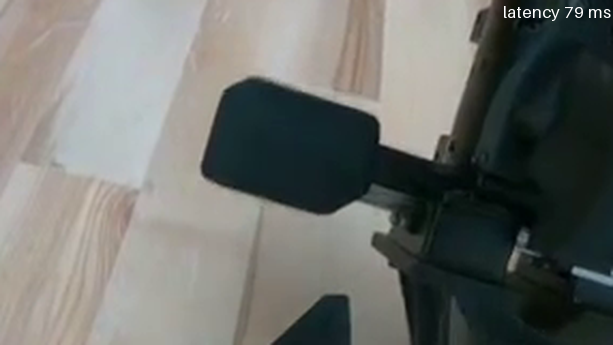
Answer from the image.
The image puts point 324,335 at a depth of 3.4 inches.
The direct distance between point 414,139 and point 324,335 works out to 9.0 inches.
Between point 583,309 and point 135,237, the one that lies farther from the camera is point 135,237.
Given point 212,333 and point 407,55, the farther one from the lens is point 407,55.
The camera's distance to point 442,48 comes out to 14.1 inches.
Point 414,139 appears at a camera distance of 12.2 inches.
